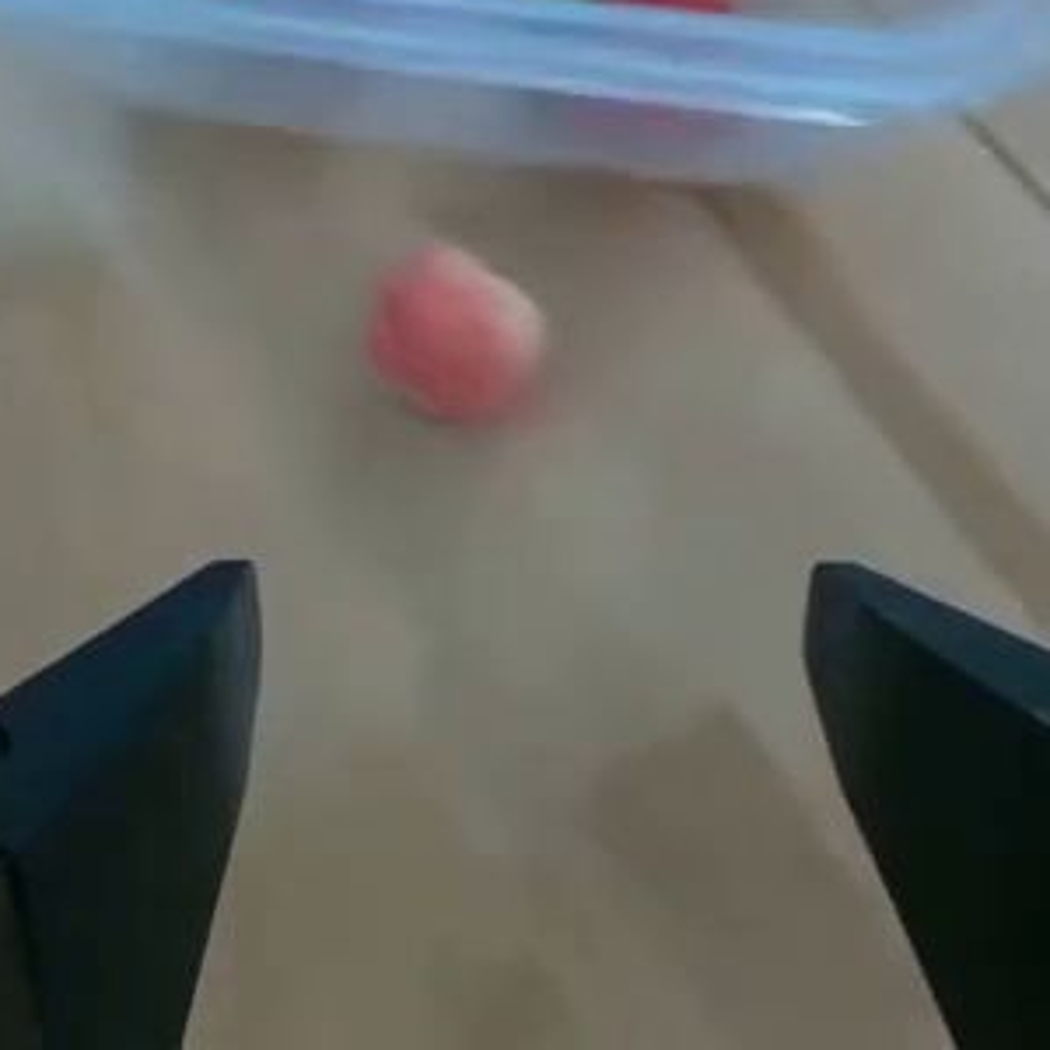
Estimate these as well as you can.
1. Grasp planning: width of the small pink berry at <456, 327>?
2.7 cm
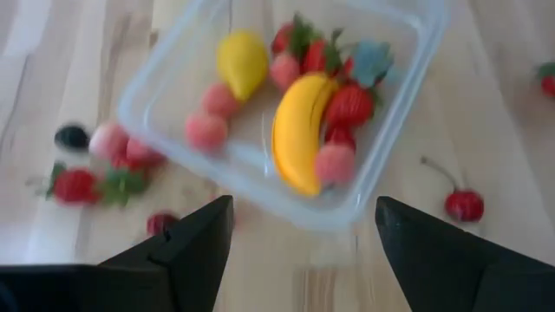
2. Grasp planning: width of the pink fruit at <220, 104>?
2.5 cm
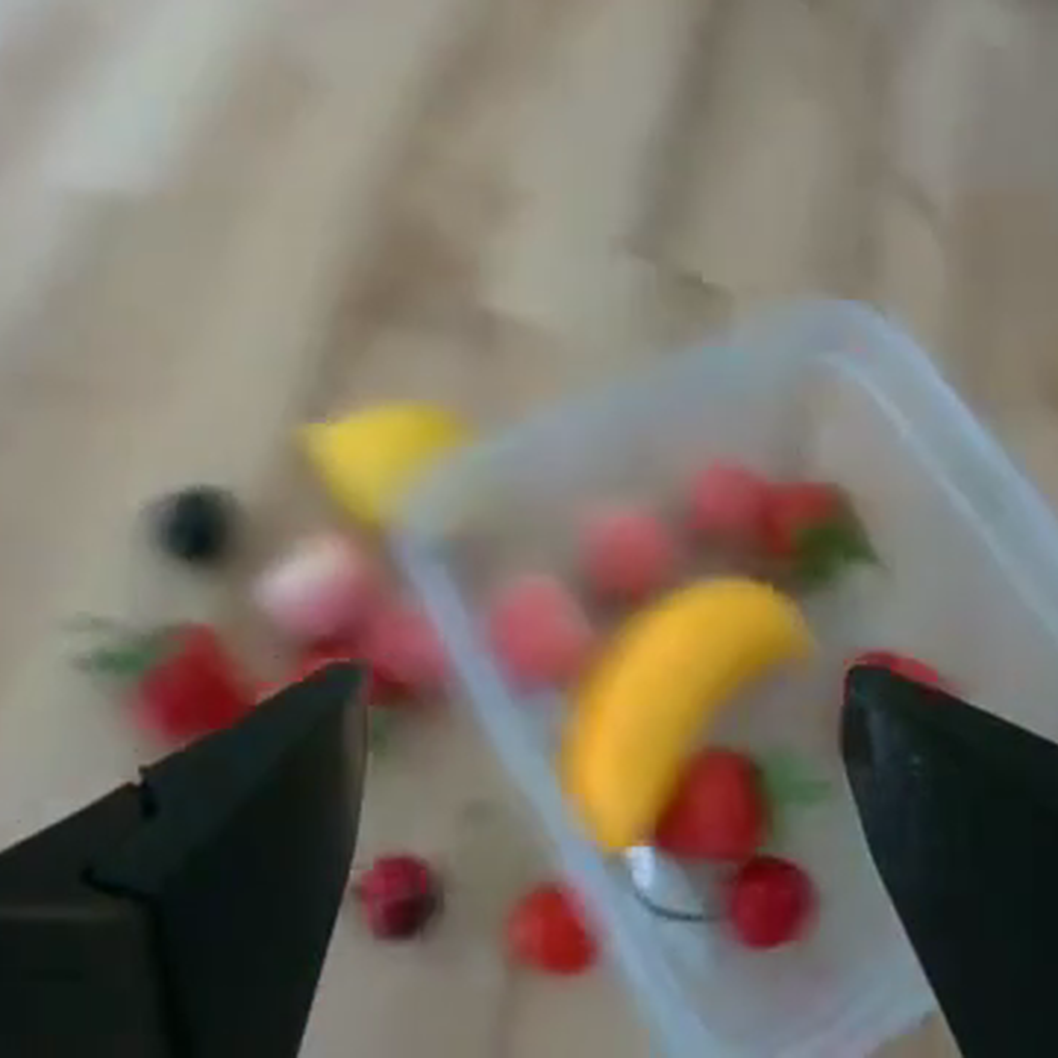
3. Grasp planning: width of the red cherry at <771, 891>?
2.5 cm
